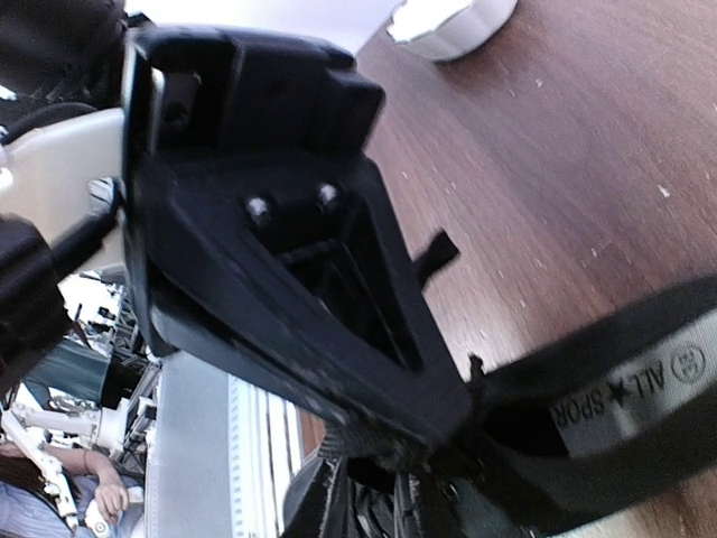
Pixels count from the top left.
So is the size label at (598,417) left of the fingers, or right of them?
Right.
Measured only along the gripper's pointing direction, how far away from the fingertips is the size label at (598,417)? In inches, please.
0.8 inches.
